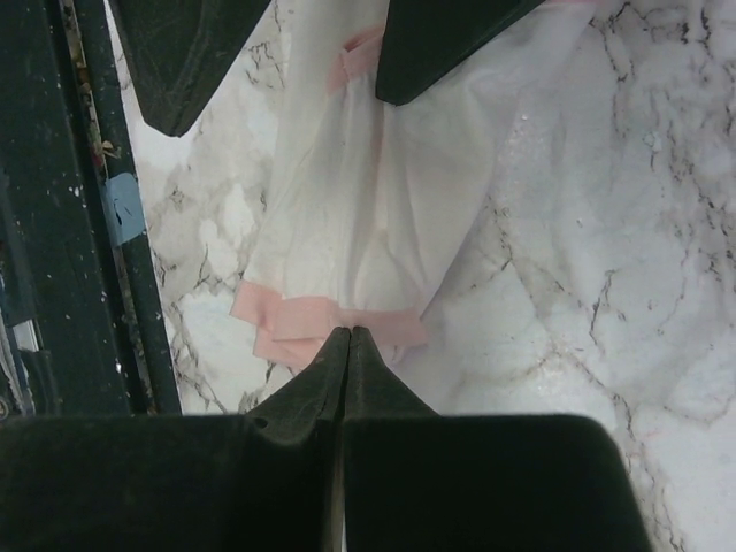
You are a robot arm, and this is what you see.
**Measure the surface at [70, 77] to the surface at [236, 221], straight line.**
11.1 cm

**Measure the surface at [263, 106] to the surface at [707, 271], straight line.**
18.6 cm

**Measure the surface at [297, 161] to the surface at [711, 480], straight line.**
20.7 cm

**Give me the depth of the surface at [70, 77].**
21.3 cm

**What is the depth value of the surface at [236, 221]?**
20.0 cm

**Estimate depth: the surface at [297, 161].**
18.3 cm

